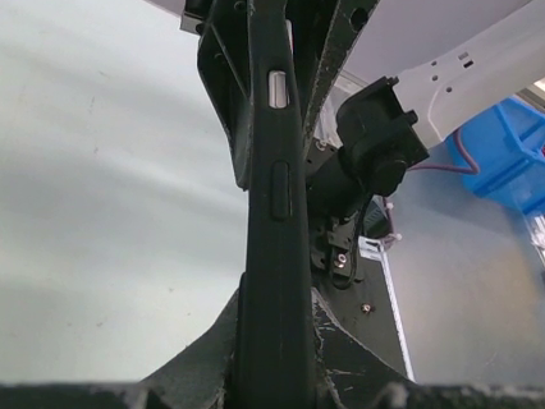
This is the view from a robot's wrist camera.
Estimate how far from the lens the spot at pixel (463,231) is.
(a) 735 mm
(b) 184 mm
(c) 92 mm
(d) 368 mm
a

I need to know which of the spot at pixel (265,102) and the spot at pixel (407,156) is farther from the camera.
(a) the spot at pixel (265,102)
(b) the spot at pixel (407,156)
b

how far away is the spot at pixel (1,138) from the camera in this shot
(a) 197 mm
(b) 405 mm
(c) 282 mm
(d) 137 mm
b

